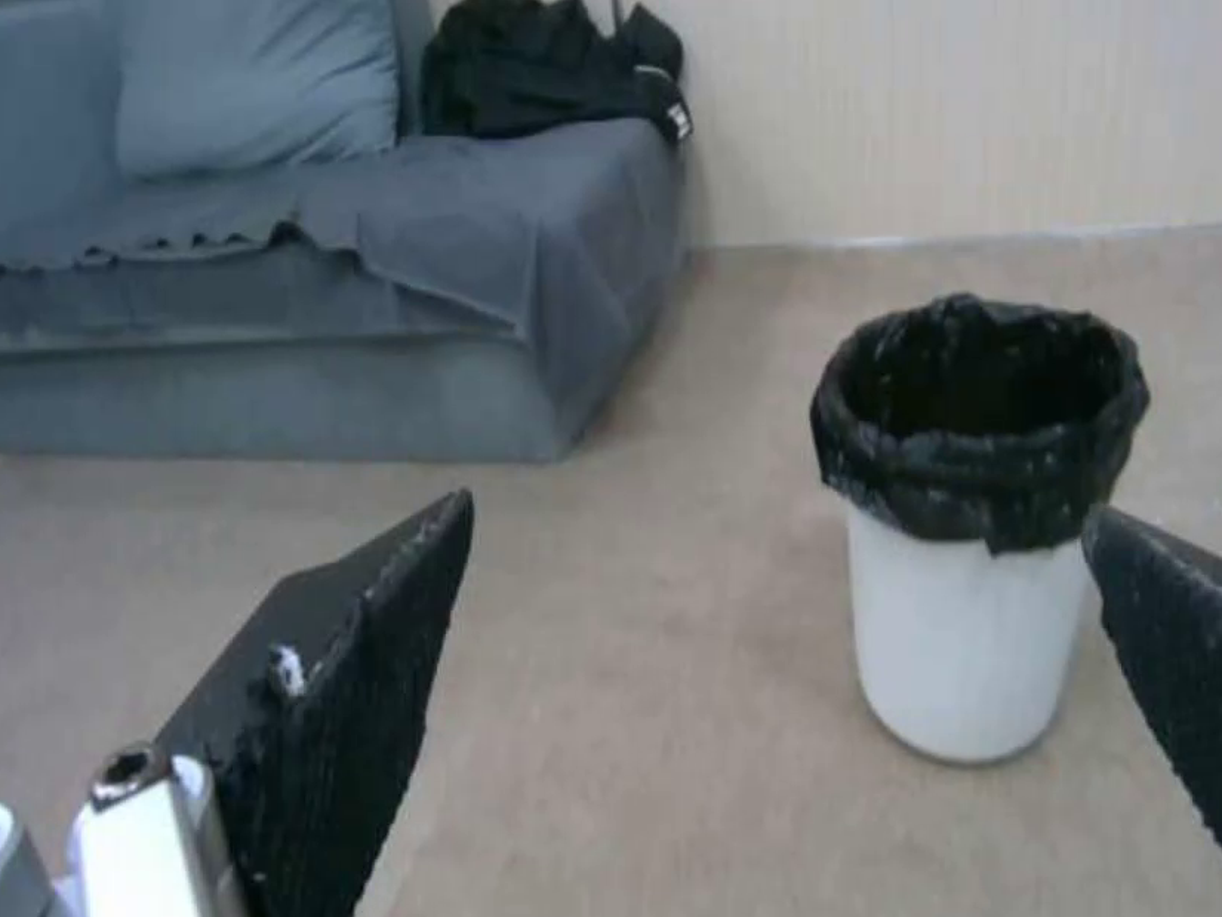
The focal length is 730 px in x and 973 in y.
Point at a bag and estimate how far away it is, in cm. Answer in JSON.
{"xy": [944, 451], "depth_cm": 52.2}
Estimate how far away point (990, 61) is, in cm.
144.3
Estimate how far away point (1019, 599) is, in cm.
57.6
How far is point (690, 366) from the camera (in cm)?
131.4
